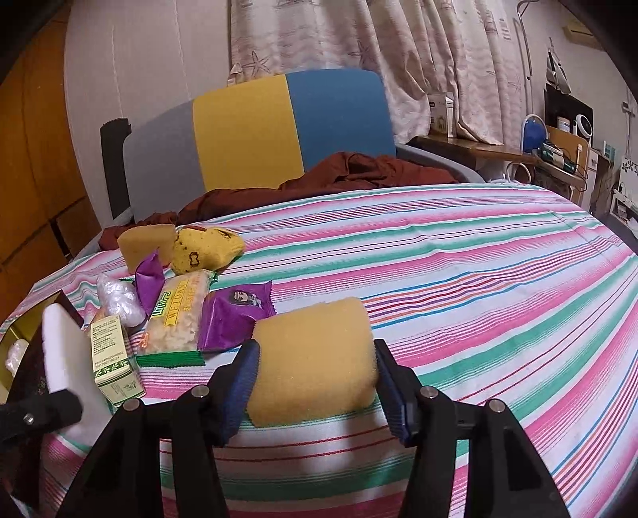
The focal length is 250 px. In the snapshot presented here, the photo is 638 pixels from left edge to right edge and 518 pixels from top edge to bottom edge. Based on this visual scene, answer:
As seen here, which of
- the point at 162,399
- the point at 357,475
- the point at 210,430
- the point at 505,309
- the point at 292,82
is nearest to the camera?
the point at 210,430

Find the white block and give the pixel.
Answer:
[66, 350]

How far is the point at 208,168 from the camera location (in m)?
0.786

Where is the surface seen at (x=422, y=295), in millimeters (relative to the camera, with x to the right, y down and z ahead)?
(88, 14, 185)

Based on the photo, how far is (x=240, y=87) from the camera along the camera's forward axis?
69.3 centimetres

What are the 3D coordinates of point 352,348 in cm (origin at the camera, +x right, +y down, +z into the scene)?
(1.9, 3.3, 11.2)

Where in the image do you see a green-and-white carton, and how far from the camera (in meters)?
[113, 357], 0.118 meters

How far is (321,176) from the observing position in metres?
0.506

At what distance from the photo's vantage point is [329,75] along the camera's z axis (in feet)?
2.313

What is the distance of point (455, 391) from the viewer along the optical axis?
4.52 inches

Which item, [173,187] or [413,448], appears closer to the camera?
[413,448]

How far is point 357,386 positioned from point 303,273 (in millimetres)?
139

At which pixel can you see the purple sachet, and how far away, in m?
(235, 314), 0.153 m

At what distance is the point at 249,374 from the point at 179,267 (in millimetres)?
165

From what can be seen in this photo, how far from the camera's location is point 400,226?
279 millimetres

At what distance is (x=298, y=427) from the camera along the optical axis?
0.375ft

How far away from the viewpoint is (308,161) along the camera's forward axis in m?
0.821

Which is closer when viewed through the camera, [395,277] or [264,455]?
[264,455]

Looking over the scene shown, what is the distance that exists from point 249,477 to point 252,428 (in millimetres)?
30

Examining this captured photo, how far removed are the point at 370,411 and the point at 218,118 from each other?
0.975 meters
